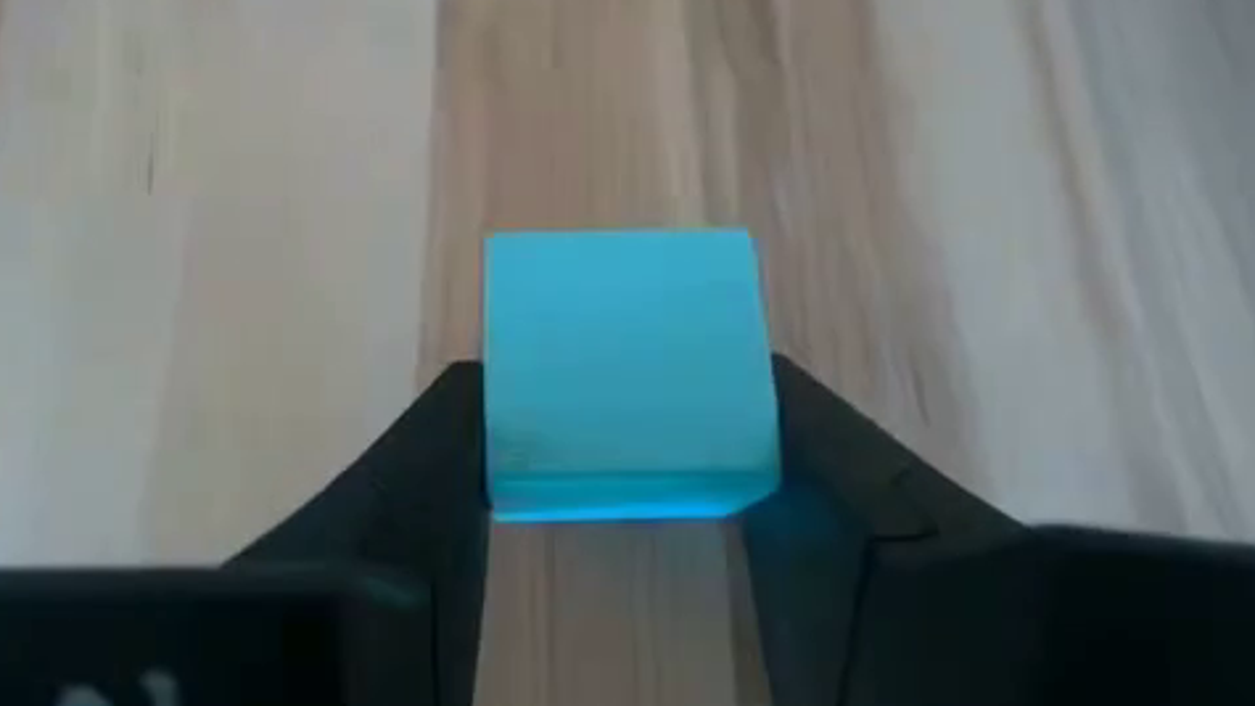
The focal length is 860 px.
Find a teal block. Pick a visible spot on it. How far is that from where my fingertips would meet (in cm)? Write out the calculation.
Where the fingertips would meet: pixel (588, 399), depth ≈ 10.9 cm
Teal block: pixel (627, 339), depth ≈ 9.1 cm
Forward = object depth - fingertip depth = 9.1 - 10.9 = -1.8 cm
Right of the fingertips ≈ 0.2 cm
Down from the fingertips ≈ -0.9 cm
Total distance = sqrt(forward^2 + right^2 + down^2) = sqrt((-1.8)^2 + 0.2^2 + (-0.9)^2) = 2.0 cm
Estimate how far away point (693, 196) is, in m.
0.129
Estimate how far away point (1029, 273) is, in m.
0.113
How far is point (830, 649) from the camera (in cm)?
6.7
